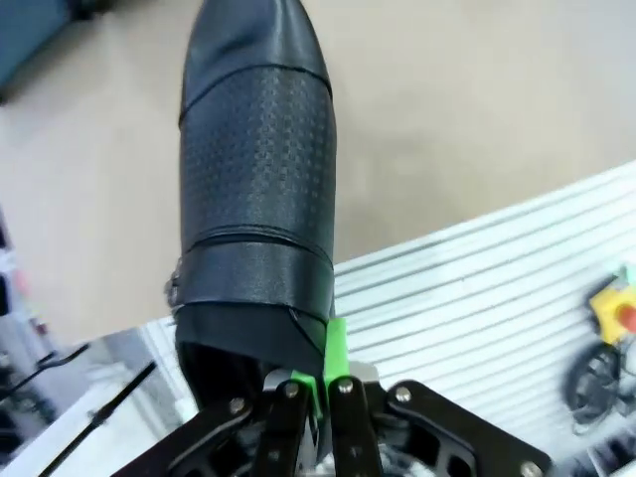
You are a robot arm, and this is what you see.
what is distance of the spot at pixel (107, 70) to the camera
32.4 centimetres.
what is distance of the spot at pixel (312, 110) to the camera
15.0 centimetres.
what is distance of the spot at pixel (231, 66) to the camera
15.1 centimetres.
